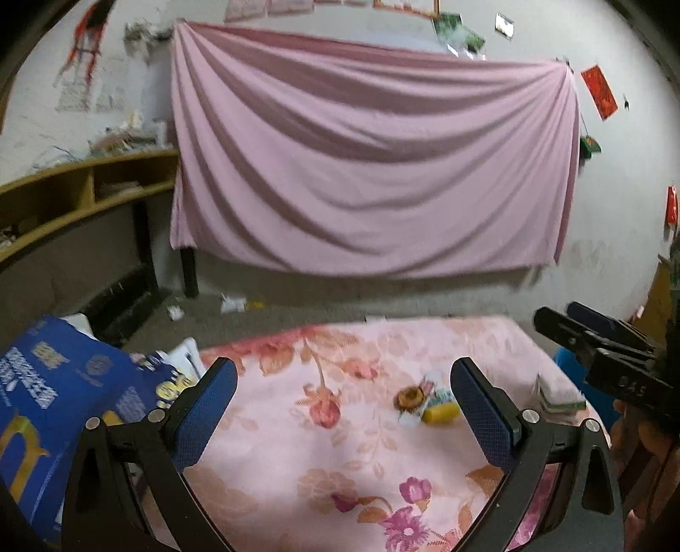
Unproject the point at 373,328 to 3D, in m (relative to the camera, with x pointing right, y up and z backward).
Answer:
(0.036, -0.048, -0.285)

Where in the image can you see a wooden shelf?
[81,199]

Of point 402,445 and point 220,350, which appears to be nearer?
point 402,445

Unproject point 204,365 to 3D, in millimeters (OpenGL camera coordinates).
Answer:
(-128, -75, -212)

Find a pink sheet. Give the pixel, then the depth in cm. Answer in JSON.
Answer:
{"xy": [373, 170], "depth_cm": 88.6}

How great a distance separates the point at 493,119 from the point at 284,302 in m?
1.230

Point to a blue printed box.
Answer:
[55,395]

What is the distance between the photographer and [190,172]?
2.606ft

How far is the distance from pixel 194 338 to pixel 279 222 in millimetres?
557

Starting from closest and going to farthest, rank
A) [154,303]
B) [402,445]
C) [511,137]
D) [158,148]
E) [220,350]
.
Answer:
1. [402,445]
2. [220,350]
3. [158,148]
4. [511,137]
5. [154,303]

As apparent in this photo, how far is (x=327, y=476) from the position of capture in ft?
0.410

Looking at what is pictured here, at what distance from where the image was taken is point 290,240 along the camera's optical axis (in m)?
0.947

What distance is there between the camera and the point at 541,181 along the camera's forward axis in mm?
820

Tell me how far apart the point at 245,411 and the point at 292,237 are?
2.729 feet

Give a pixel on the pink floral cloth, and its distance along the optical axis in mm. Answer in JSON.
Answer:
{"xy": [341, 446], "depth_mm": 152}

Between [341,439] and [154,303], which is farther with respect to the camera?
[154,303]

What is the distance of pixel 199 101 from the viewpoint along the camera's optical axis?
2.265ft

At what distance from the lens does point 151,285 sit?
1113 mm

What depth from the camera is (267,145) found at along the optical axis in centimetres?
81.3

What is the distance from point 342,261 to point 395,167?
0.413 m

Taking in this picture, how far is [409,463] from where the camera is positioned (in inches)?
5.53
